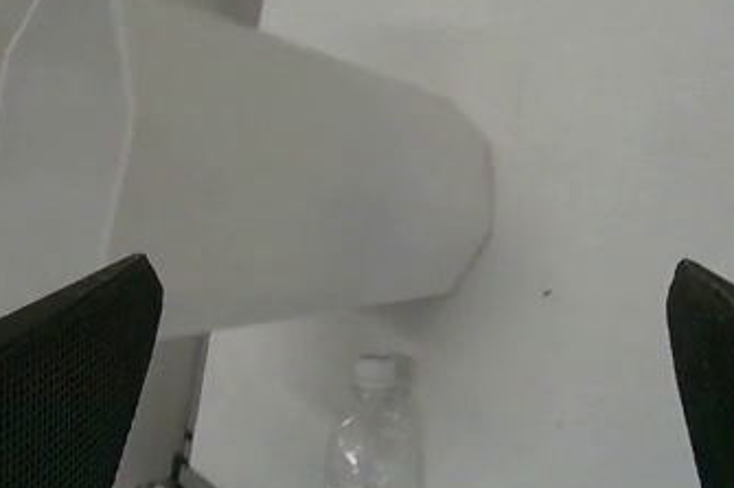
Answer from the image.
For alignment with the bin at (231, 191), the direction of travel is left.
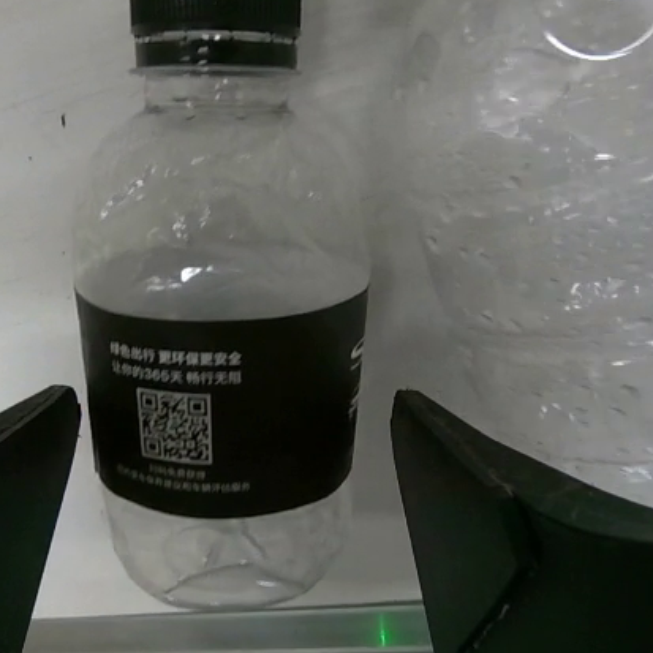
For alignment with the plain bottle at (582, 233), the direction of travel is right.
